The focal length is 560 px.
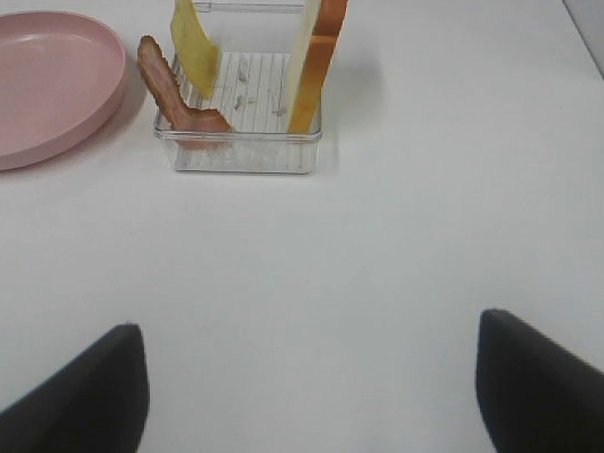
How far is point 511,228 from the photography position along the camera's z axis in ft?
1.438

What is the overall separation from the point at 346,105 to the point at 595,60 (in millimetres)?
267

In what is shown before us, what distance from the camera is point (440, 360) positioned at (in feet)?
1.214

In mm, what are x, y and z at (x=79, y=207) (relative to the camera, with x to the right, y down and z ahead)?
(-177, -15, 450)

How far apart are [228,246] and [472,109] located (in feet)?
0.874

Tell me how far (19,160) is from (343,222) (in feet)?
0.874

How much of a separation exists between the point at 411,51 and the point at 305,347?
35.0 cm

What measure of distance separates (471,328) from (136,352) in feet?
1.022

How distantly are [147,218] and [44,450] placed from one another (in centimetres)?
38.0

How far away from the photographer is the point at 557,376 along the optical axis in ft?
0.295

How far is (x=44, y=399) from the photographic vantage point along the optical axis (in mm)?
87

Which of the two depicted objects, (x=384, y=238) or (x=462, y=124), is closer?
(x=384, y=238)

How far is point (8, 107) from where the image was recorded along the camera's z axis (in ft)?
1.696

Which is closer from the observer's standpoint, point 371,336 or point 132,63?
point 371,336

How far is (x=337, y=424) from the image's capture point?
34.5 cm

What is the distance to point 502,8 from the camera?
0.627 meters

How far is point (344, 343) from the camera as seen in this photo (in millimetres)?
378

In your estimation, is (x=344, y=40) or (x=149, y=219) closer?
(x=149, y=219)

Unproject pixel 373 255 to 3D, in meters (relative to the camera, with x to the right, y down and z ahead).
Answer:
(0.054, 0.021, 0.422)

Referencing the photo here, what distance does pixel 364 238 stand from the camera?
1.417 ft

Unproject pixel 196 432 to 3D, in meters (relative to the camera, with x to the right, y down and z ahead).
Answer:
(-0.063, 0.123, 0.343)

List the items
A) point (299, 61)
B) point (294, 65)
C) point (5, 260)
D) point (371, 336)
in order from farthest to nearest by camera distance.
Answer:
point (294, 65)
point (299, 61)
point (5, 260)
point (371, 336)

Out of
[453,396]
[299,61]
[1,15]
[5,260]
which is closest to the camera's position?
[453,396]
